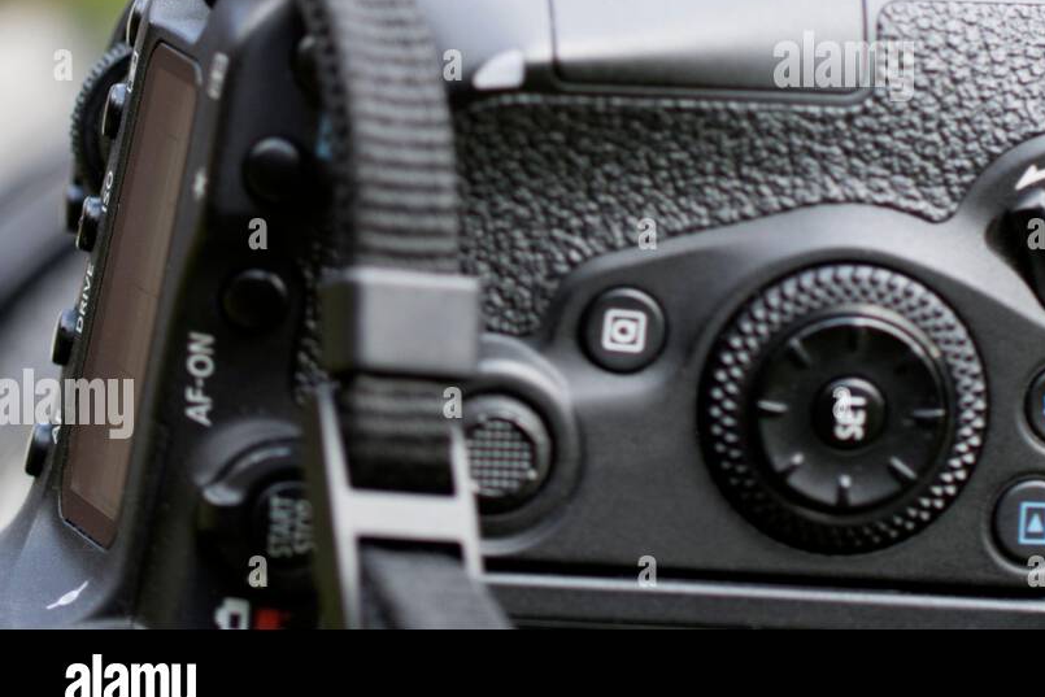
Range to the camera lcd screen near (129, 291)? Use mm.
289 mm

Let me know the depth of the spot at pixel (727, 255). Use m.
0.282 m

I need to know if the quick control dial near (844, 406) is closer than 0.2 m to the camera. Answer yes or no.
No

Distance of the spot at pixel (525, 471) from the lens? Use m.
0.277 m

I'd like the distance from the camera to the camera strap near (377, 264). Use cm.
24.8 cm

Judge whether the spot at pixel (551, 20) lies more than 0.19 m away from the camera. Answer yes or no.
Yes

